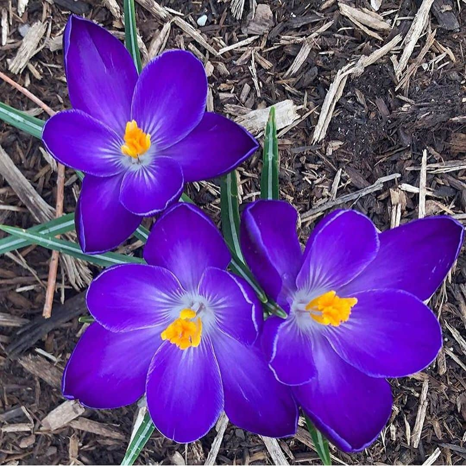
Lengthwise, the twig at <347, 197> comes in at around 39 mm.
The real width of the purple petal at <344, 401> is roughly 22 mm.
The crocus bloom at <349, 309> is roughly 65 mm across.
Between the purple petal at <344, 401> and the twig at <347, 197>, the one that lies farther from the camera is the twig.
